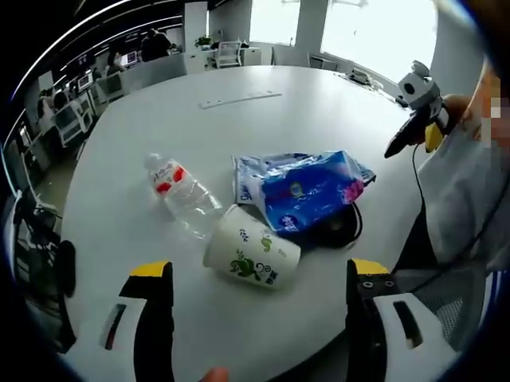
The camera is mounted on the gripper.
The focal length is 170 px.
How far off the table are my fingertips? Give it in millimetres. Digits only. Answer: 72
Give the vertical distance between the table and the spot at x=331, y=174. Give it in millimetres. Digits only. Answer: 67
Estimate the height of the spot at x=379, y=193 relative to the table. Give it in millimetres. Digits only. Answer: 0
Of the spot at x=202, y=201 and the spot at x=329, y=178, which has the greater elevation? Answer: spot at x=329, y=178
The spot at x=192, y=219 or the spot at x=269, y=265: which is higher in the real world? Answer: spot at x=269, y=265
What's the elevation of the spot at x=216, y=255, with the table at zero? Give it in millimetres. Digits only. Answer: 54
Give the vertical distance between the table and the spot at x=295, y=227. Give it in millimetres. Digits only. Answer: 48
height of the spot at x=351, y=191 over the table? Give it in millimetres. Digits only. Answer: 64
